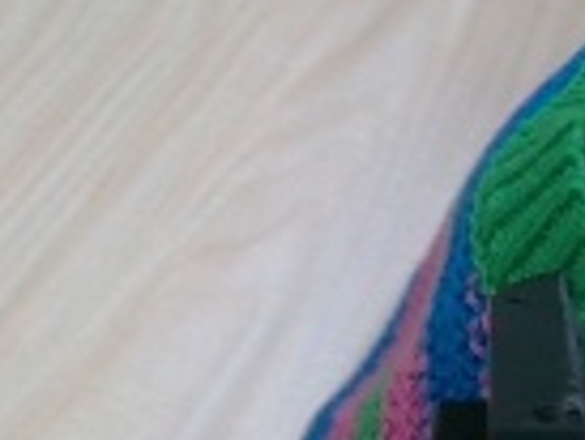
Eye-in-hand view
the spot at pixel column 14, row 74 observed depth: 0.296 meters
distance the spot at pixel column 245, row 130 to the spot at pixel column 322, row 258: 0.049 meters
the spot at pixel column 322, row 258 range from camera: 0.236 meters
